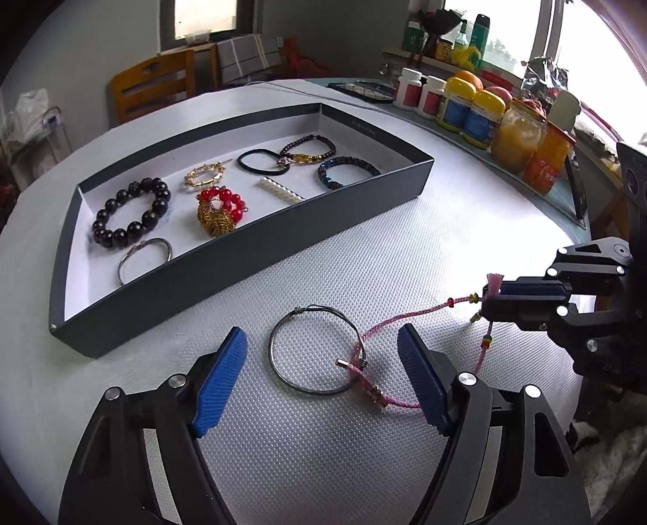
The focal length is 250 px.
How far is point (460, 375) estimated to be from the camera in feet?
0.23

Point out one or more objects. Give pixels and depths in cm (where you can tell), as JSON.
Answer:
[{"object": "wooden chair", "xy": [152, 87], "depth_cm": 68.2}, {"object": "dark grey tray", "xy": [251, 246], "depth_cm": 12.7}, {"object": "round white table", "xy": [445, 226], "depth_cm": 19.3}, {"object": "silver wire bangle", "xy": [313, 351]}, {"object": "pink cord bracelet", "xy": [398, 317]}]

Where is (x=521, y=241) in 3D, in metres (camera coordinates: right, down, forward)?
(0.206, -0.026, 0.198)

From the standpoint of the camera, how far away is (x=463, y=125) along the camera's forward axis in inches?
14.05

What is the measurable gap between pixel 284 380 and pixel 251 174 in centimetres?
17.7

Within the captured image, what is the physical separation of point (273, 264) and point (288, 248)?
14 millimetres

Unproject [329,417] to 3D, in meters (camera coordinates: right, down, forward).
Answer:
(0.003, 0.071, 0.101)

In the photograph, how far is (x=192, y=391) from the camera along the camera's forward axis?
0.219 feet

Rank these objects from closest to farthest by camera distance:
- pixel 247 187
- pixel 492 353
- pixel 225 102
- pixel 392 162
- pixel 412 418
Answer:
1. pixel 412 418
2. pixel 492 353
3. pixel 247 187
4. pixel 392 162
5. pixel 225 102

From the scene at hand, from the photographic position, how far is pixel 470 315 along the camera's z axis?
141 mm

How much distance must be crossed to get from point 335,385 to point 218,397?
0.06 m

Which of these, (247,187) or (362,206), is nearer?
(362,206)

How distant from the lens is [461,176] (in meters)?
0.26

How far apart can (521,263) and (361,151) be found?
199mm

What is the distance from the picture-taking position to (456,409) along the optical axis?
2.39 inches

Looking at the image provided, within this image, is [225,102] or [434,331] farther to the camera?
[225,102]

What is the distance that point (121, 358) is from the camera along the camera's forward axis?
102mm

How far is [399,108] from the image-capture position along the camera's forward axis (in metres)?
0.42
